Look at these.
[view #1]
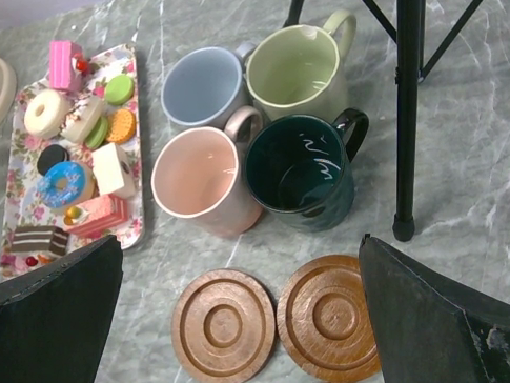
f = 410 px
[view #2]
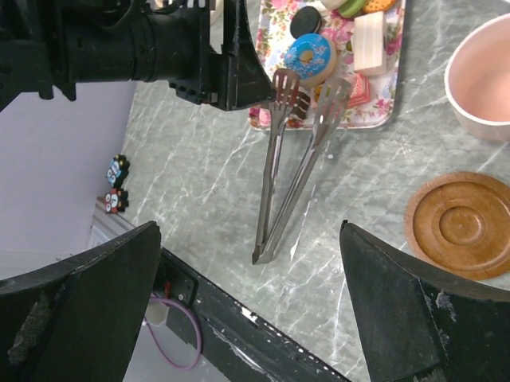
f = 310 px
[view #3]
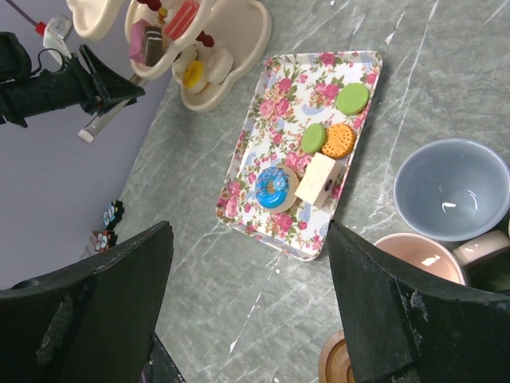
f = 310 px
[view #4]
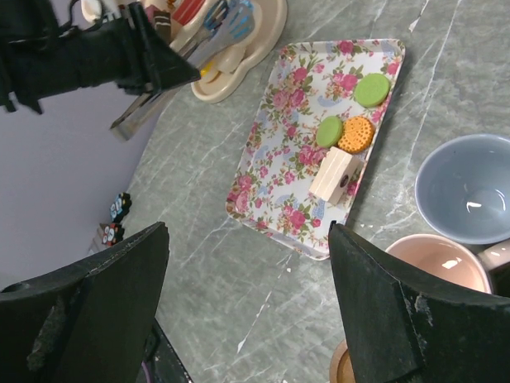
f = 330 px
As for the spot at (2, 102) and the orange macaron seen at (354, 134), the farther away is the orange macaron seen at (354, 134).
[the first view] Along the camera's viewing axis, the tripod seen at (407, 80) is 26 centimetres out.
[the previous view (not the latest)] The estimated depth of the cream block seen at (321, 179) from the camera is 41 centimetres.
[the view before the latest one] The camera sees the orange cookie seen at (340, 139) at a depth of 42 centimetres.
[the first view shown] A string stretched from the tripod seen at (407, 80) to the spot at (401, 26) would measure 3 centimetres.
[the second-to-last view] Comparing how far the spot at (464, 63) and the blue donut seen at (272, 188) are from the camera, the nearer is the spot at (464, 63).
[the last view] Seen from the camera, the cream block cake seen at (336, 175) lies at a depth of 40 centimetres.
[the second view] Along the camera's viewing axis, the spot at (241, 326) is 48 centimetres out.
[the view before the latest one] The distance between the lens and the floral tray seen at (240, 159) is 54 centimetres.
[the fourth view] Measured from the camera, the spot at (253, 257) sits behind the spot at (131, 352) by 39 centimetres.
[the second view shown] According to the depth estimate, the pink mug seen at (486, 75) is 30 centimetres from the camera.
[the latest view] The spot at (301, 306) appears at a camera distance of 43 centimetres.
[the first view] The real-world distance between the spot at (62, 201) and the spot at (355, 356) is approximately 37 centimetres.
